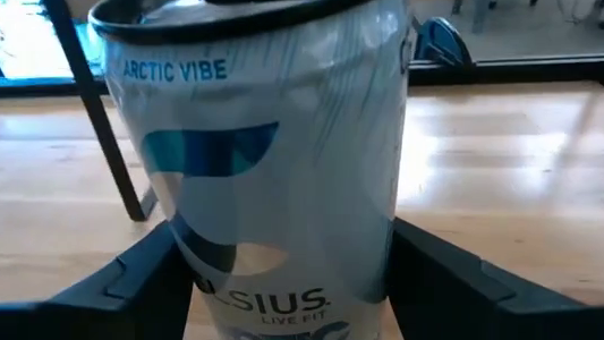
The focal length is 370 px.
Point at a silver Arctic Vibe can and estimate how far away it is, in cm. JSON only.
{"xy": [256, 47], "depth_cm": 5.1}
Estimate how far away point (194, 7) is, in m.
0.072
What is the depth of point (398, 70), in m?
0.062
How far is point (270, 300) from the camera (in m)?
0.078
